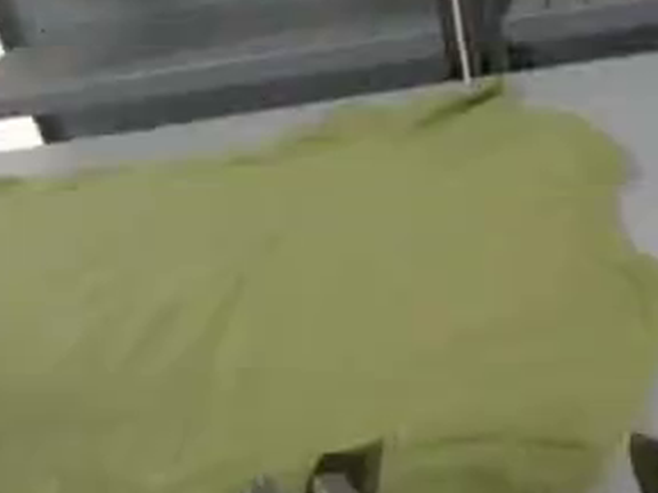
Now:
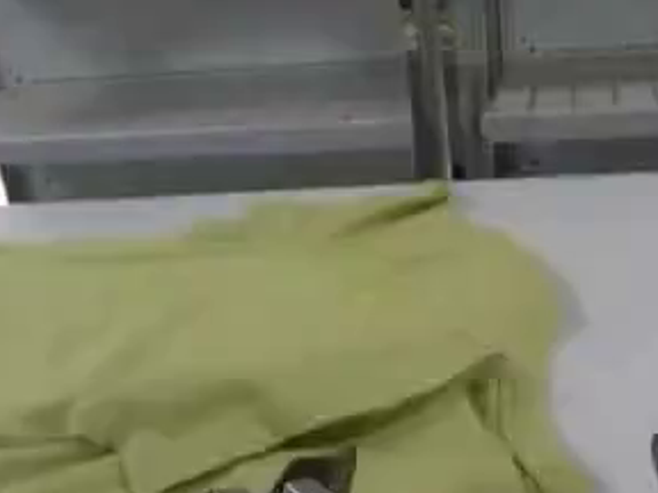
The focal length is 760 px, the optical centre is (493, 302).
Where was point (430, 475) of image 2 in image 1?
[547, 288]
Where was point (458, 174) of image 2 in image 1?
[486, 77]
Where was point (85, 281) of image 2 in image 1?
[208, 188]
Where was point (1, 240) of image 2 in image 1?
[115, 166]
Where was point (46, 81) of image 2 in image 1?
[70, 30]
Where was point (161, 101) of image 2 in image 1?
[188, 38]
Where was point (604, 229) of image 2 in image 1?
[645, 100]
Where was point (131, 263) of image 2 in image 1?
[241, 170]
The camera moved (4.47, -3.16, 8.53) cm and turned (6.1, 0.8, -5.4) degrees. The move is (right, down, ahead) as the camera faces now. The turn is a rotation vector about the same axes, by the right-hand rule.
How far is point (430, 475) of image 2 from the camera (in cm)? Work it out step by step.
In image 1: (547, 288)
Lens distortion: small
Without the rotation = (547, 288) rotated by (-6.1, -0.8, 5.4) degrees = (534, 374)
Parallax in x = 534 - 430 = 104 px
Pixels from centre = 534 - 493 = 41 px
Depth = (focal length × move right - pixels from centre × move ahead) / parallax = (760 × 4.47 - 41 × 8.53) / 104 = (3397.2 - 349.73) / 104 = 3047.47 / 104 = 29.3 cm
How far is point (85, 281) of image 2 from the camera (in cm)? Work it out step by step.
In image 1: (208, 188)
Lens distortion: small
Without the rotation = (208, 188) rotated by (-6.1, -0.8, 5.4) degrees = (208, 243)
Parallax in x = 208 - 85 = 123 px
Pixels from centre = 208 - 493 = -285 px
Depth = (focal length × move right - pixels from centre × move ahead) / parallax = (760 × 4.47 - (-285) × 8.53) / 123 = (3397.2 - (-2431.05)) / 123 = 5828.25 / 123 = 47.4 cm
